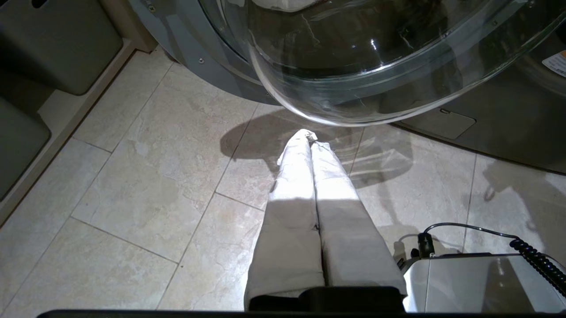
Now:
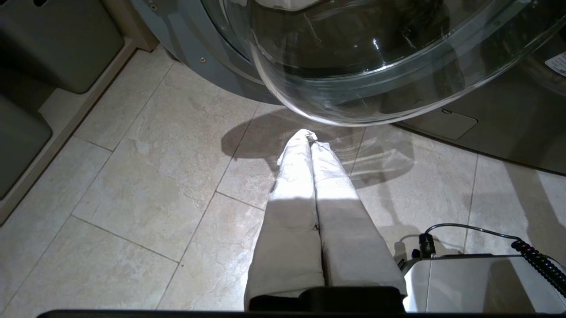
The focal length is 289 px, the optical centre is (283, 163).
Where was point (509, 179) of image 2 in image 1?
[507, 178]
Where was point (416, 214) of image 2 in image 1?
[415, 214]
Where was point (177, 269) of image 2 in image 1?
[177, 270]
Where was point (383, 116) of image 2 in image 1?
[381, 116]
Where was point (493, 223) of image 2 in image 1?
[492, 222]
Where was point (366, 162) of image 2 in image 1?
[365, 162]
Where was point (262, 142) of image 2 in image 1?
[261, 143]
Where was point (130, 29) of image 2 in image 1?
[129, 31]
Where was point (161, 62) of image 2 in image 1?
[159, 63]
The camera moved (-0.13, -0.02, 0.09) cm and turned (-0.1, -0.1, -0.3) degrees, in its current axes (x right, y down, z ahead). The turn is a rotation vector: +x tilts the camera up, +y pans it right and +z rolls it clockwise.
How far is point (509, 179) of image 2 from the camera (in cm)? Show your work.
In image 1: (507, 178)
Lens distortion: small
With the camera's turn undone = (507, 178) rotated by (0.1, 0.1, 0.3) degrees = (508, 179)
Shift in x = 508 − 509 = -1 px, too small to triangulate
Depth by eye ≈ 82.1 cm
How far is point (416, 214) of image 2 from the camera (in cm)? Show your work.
In image 1: (415, 214)
Lens distortion: small
With the camera's turn undone = (415, 214) rotated by (0.1, 0.1, 0.3) degrees = (415, 214)
Shift in x = 415 − 416 = -1 px, too small to triangulate
Depth by eye ≈ 78.2 cm
